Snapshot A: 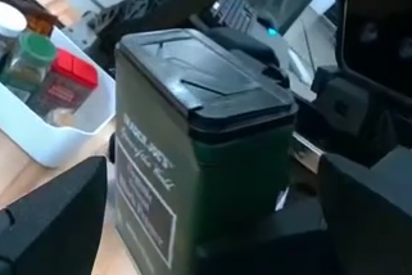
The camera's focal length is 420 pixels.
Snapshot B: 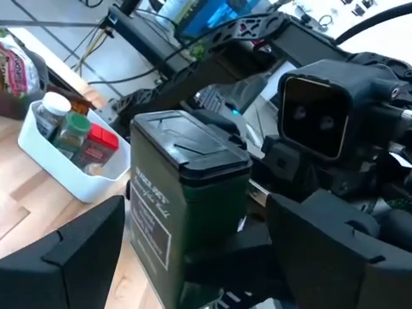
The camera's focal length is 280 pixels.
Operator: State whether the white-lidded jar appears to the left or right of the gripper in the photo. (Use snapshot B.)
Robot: Left.
